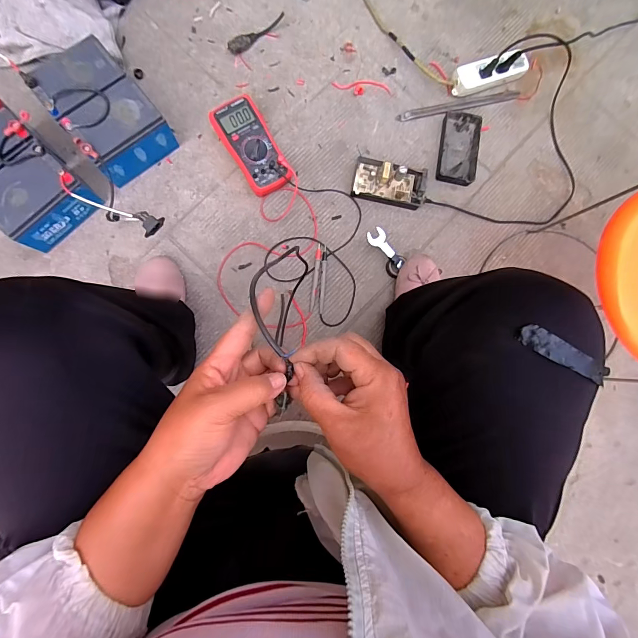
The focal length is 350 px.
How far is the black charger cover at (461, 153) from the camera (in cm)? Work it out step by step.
Edges: (463, 112), (454, 184)
Actual size ≈ 16.0 cm
Size in pixels = √((463 − 454)² + (184 − 112)²) = 73 px
Distance = focal length × actual size / size in pixels = 350 × 16.0 / 73 = 76.7 cm
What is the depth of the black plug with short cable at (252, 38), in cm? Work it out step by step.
Edges: (227, 48), (284, 16)
Actual size ≈ 14.1 cm
Size in pixels = √((284 − 227)² + (48 − 16)²) = 65 px
Distance = focal length × actual size / size in pixels = 350 × 14.1 / 65 = 75.9 cm
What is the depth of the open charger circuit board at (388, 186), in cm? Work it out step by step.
Edges: (353, 175), (425, 191)
Actual size ≈ 15.4 cm
Size in pixels = √((425 − 353)² + (191 − 175)²) = 74 px
Distance = focal length × actual size / size in pixels = 350 × 15.4 / 74 = 72.8 cm
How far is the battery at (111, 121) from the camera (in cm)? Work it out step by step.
Edges: (59, 52), (148, 169)
Actual size ≈ 28.1 cm
Size in pixels = √((148 − 59)² + (169 − 52)²) = 147 px
Distance = focal length × actual size / size in pixels = 350 × 28.1 / 147 = 66.9 cm
